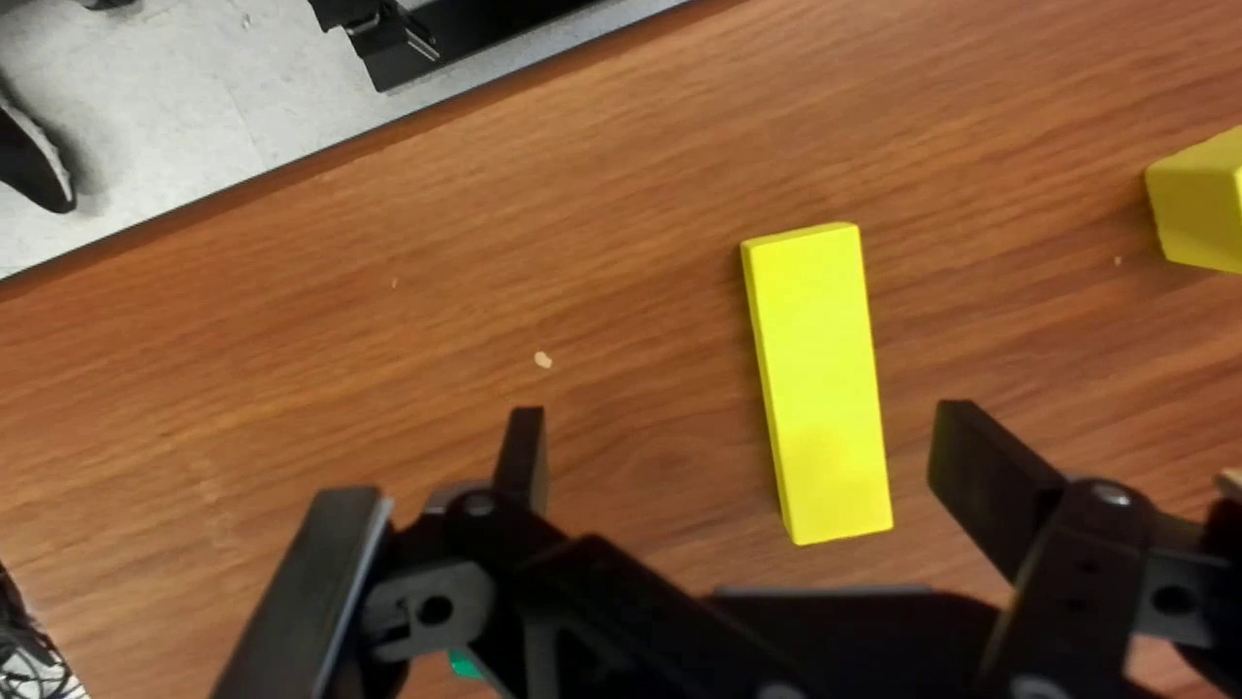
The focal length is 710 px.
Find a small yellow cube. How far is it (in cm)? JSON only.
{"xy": [1201, 211], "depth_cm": 18.2}
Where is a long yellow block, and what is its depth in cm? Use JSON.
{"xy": [820, 388], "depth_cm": 20.2}
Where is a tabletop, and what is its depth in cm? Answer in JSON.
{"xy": [341, 369], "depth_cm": 21.7}
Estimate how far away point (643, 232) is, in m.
0.207
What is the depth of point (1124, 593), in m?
0.086
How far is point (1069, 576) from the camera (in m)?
0.090
